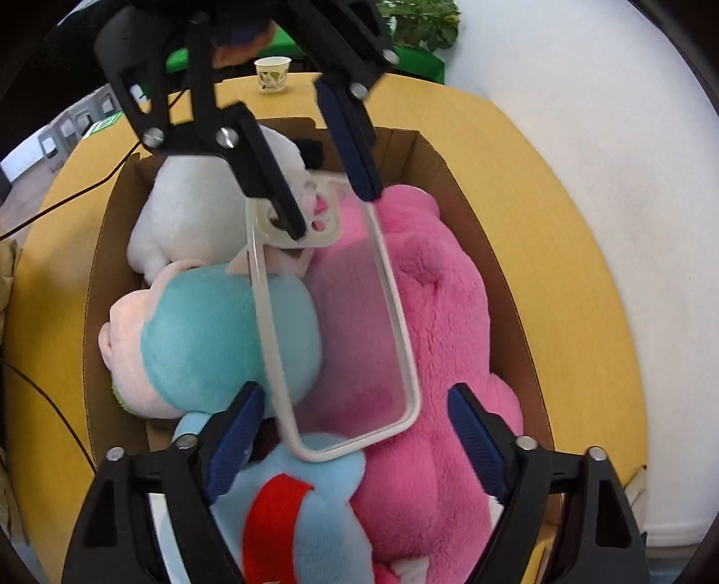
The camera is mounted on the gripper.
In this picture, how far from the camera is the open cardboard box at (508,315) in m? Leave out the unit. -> 0.224
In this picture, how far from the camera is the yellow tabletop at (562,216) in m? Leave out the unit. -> 0.479
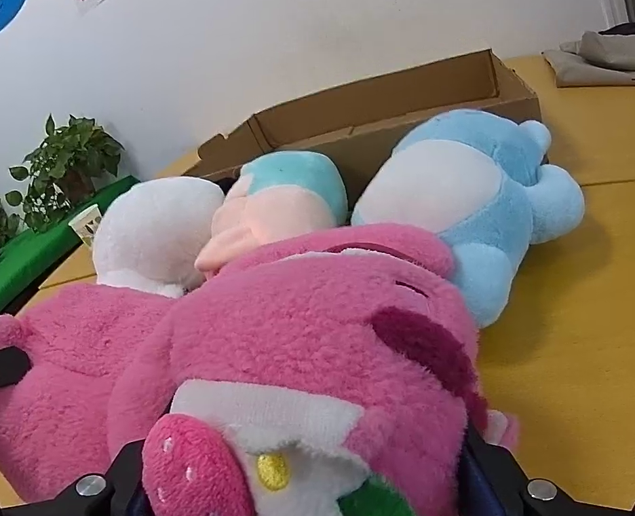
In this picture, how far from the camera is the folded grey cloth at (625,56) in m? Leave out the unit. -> 0.543
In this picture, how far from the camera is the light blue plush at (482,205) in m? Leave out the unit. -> 0.221
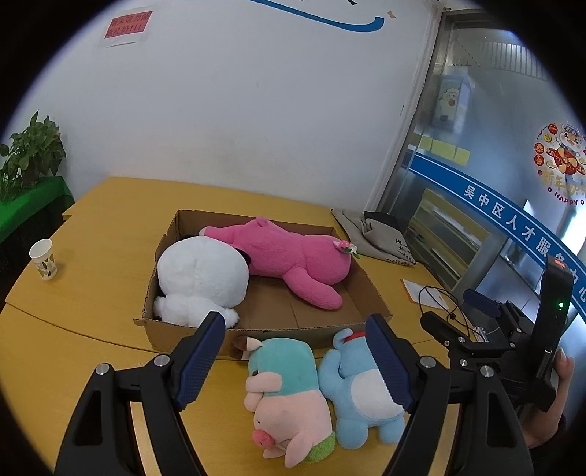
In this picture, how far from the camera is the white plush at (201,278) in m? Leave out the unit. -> 0.314
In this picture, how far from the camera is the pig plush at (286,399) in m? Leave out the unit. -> 0.229
